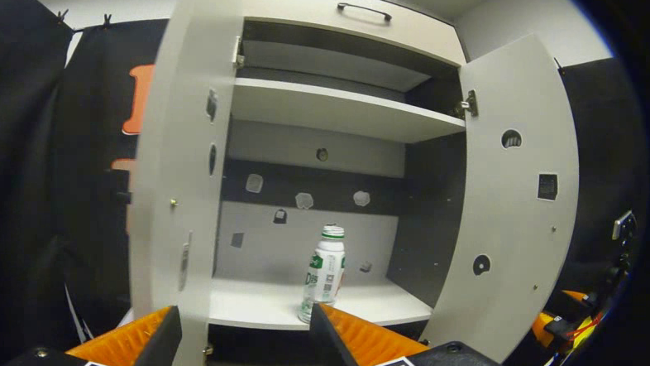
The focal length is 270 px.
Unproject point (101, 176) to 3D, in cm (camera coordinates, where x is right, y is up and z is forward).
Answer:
(-76.5, 2.7, 67.6)

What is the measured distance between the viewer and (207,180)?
27.2 centimetres

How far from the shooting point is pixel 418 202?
2.244 feet

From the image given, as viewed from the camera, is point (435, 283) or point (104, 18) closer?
point (435, 283)

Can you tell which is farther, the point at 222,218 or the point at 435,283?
the point at 222,218

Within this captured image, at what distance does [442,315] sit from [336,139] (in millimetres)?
561

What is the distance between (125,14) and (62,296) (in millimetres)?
1432

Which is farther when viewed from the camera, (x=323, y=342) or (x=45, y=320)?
(x=45, y=320)

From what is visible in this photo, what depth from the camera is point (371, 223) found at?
0.745m

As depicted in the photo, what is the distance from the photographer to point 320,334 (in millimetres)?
123

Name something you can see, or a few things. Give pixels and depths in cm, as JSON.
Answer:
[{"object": "white bottle", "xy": [330, 272], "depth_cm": 42.3}, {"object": "handle", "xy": [365, 9], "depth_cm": 47.6}]

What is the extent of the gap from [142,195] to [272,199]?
0.543m

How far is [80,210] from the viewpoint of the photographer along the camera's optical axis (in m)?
0.629

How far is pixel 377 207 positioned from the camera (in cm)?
75.1

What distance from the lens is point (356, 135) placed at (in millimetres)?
732

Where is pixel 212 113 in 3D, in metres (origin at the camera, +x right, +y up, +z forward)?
(-0.119, 0.088, 0.263)

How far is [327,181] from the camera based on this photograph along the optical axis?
2.317ft

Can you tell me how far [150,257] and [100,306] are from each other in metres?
1.036
